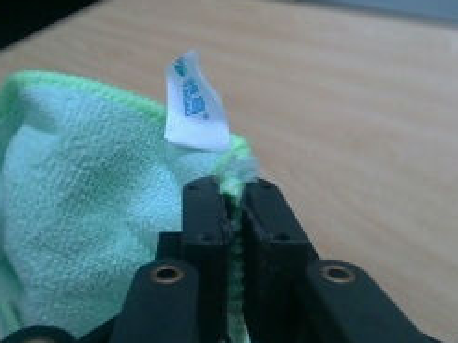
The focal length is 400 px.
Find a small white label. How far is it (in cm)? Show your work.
Pixel: (198, 126)
Opposite edges: (168, 101), (220, 101)
Apparent size = 220 - 168 = 52 px
Actual size ≈ 1.8 cm
Distance = focal length · actual size / apparent size = 400 · 1.8 / 52 = 13.8 cm
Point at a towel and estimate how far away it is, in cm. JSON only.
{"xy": [61, 174], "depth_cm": 12.1}
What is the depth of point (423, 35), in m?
0.397
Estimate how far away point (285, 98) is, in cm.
35.3
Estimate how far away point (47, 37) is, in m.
0.533
